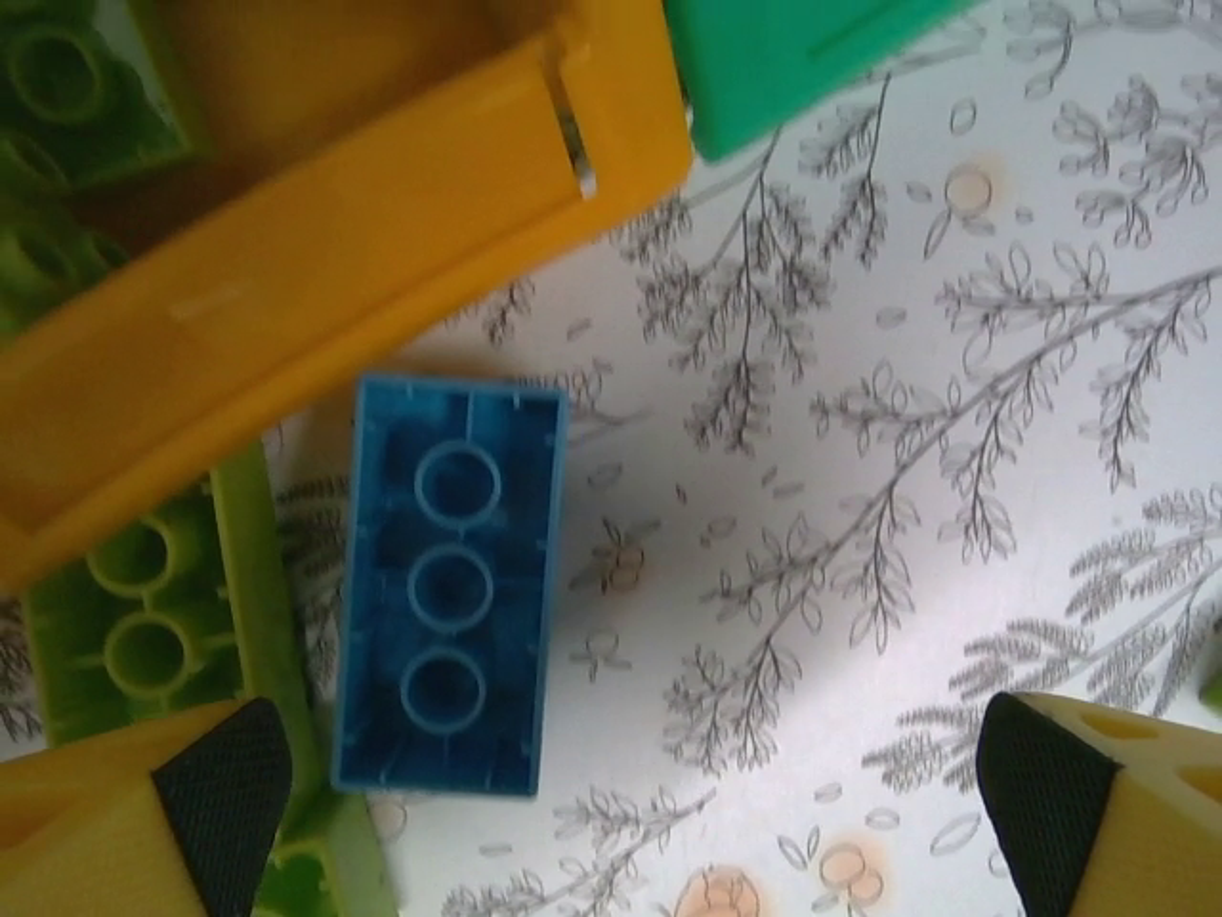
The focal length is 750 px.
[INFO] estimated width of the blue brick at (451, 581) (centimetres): 3.1
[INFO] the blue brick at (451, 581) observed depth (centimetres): 11.8
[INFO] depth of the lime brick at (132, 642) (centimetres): 11.5
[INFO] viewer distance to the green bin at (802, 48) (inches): 4.0
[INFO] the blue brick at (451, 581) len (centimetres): 6.3
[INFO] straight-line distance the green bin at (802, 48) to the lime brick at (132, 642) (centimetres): 13.3
